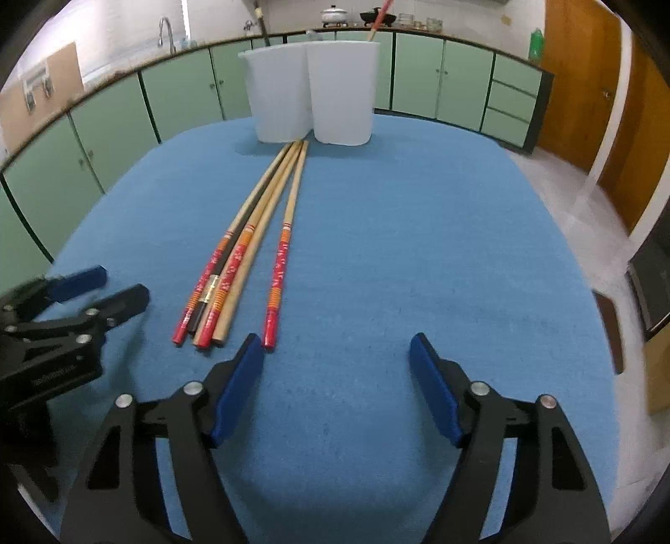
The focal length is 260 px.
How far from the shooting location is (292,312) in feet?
0.461

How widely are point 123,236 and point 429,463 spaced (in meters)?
0.304

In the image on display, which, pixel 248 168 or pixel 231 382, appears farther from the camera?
pixel 248 168

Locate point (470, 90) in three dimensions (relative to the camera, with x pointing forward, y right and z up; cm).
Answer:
(129.9, 96.6, 131.8)

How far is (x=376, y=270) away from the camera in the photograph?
0.514 feet

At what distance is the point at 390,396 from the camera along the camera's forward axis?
0.110m

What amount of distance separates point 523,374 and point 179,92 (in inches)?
66.97

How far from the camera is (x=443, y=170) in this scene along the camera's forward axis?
235 mm

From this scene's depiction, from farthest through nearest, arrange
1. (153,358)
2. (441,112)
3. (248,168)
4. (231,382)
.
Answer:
(441,112) → (248,168) → (153,358) → (231,382)

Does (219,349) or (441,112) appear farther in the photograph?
(441,112)

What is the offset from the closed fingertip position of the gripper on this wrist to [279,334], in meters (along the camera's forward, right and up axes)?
(0.003, -0.031, 0.004)

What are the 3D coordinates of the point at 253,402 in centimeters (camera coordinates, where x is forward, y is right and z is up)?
(10.9, -4.0, -6.3)

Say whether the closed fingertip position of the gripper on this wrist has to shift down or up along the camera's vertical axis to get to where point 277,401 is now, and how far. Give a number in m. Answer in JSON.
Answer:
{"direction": "down", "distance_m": 0.024}

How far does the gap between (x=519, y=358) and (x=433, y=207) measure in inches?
5.27

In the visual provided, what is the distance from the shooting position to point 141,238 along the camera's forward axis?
0.612ft

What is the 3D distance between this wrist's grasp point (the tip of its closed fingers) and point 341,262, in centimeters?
5.5

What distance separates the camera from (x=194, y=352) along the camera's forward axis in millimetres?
124

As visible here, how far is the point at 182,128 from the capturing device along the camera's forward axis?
1.125m

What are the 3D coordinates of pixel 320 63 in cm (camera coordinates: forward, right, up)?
(18.7, -1.5, 20.5)

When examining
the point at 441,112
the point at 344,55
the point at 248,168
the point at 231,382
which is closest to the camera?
the point at 231,382

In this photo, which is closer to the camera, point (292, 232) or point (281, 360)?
point (281, 360)

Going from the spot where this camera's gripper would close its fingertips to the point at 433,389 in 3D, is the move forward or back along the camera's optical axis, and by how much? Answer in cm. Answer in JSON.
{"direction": "back", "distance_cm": 4.3}

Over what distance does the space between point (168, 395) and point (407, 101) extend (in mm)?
2150

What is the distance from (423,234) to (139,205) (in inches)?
11.69

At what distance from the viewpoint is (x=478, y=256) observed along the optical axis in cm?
16.3

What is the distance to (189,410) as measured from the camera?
0.199ft

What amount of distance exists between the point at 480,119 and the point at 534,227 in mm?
1894
